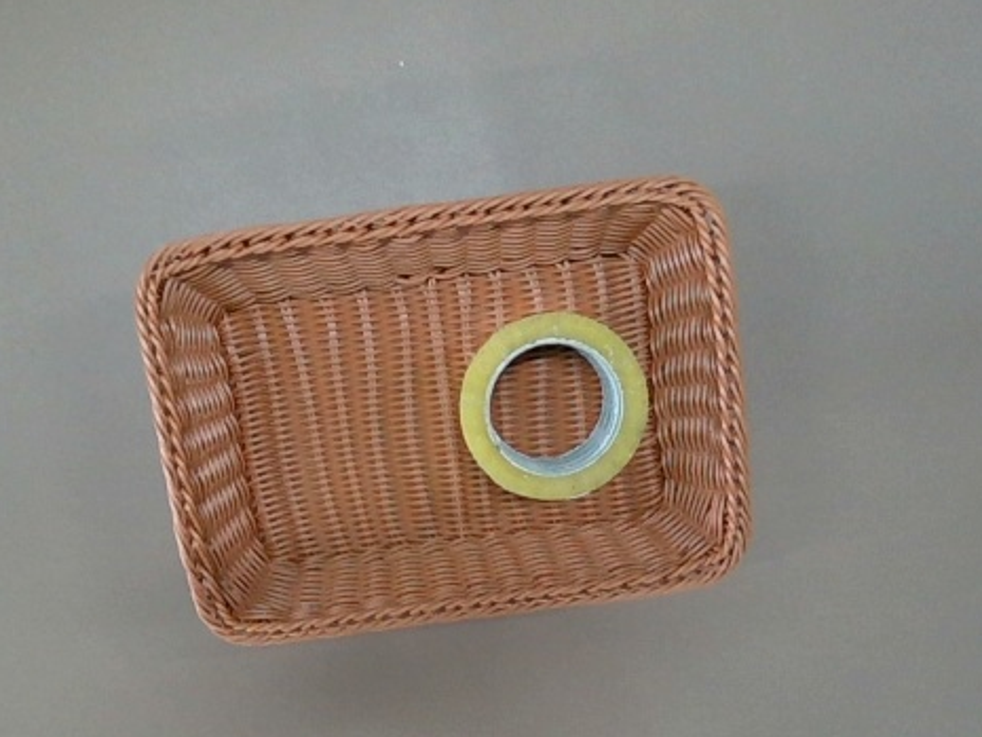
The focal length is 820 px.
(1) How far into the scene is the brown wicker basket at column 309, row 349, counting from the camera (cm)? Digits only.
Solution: 53.0
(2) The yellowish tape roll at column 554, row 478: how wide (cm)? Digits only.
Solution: 10.9
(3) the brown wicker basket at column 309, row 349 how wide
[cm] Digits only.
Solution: 24.5
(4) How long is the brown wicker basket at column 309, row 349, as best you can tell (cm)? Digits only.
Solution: 34.3
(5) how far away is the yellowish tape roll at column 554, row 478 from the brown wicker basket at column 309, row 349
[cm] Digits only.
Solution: 17.7
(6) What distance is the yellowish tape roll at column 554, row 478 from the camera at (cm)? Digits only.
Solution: 49.4
